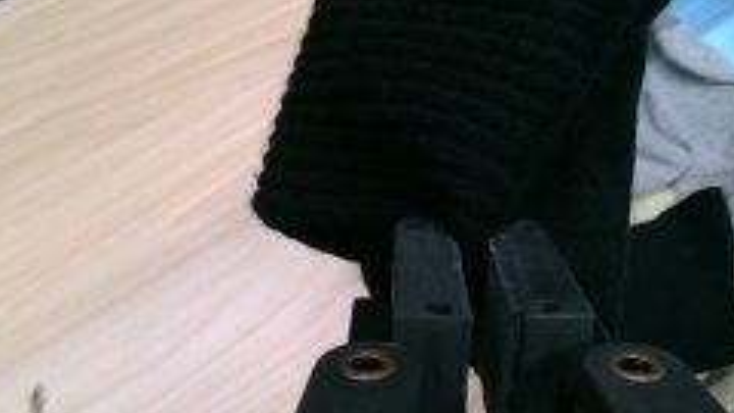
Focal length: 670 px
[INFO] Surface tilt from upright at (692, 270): 81°
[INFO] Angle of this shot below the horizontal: 63°
